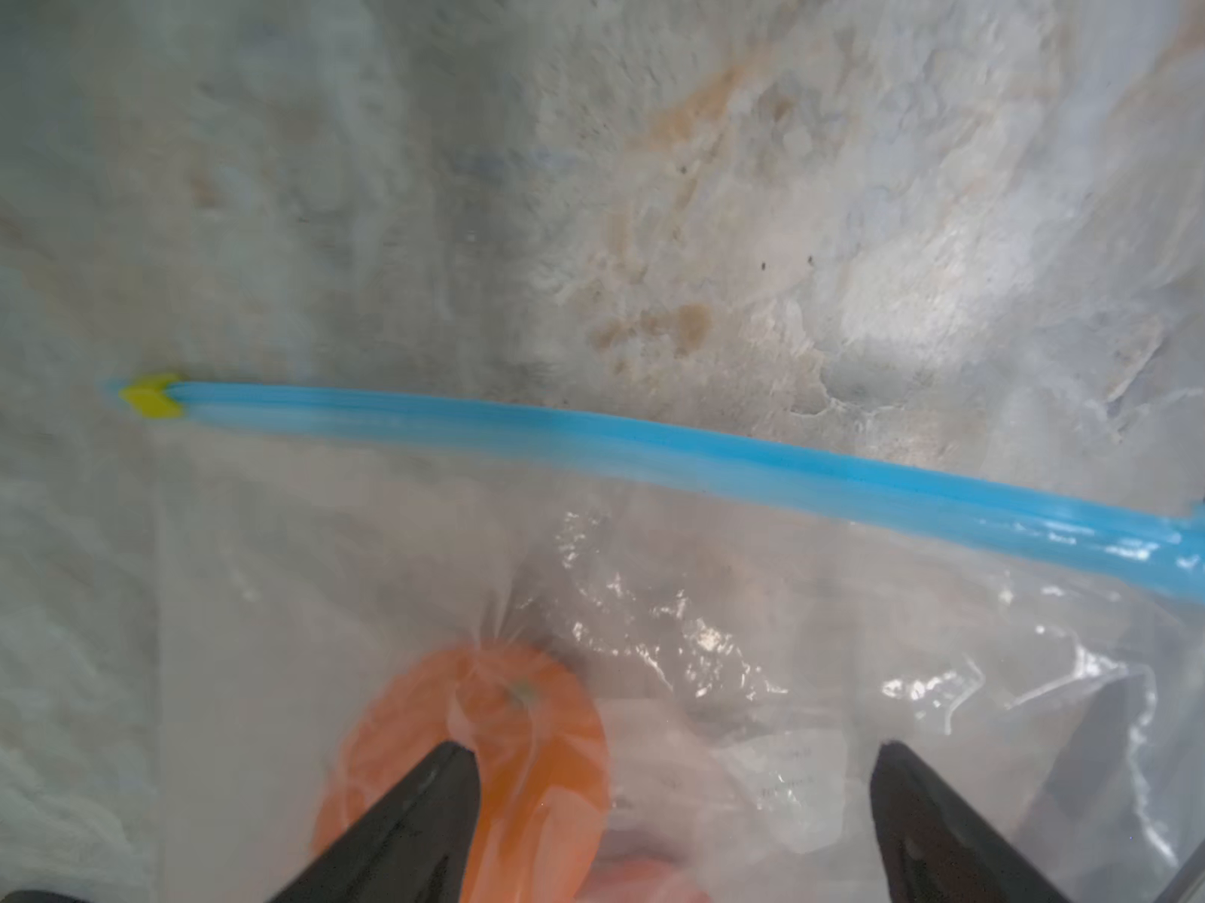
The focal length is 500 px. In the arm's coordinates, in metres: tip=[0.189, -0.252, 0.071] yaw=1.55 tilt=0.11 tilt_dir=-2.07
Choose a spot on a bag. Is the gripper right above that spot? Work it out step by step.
Bag: pixel (669, 612)
Spot straight below the gripper: (696, 562)
Gap right in the picture ≈ -0.009 m
Gap up in the picture ≈ -0.018 m
Picture right, in the arm's axes = (cos(yaw), sin(yaw)) = (cos(1.55), sin(1.55)) = (0.021, 1.000)
Picture up, in the arm's axes = (-sin(yaw), cos(yaw)) = (-1.000, 0.021)
Move = gap right · picture right + gap up · picture up = -0.009 · (0.021, 1.000) + (-0.018) · (-1.000, 0.021) = (0.018, -0.009) m
New position = tip + move = (0.189, -0.252) + (0.018, -0.009) = (0.207, -0.261) m
Length of the move = √(0.018² + (-0.009)²) = 0.02012 m
Lined up (within 0.02 m)? 0.02012 ≥ 0.02, so no
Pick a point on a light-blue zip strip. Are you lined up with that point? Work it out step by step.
Light-blue zip strip: pixel (915, 497)
Spot straight below the gripper: (696, 562)
Gap right in the picture ≈ 0.060 m
Gap up in the picture ≈ 0.024 m
Picture right, in the arm's axes = (cos(yaw), sin(yaw)) = (cos(1.55), sin(1.55)) = (0.021, 1.000)
Picture up, in the arm's axes = (-sin(yaw), cos(yaw)) = (-1.000, 0.021)
Move = gap right · picture right + gap up · picture up = 0.060 · (0.021, 1.000) + 0.024 · (-1.000, 0.021) = (-0.023, 0.061) m
New position = tip + move = (0.189, -0.252) + (-0.023, 0.061) = (0.166, -0.191) m
Length of the move = √((-0.023)² + 0.061²) = 0.065 m
Lined up (within 0.02 m)? 0.065 ≥ 0.02, so no
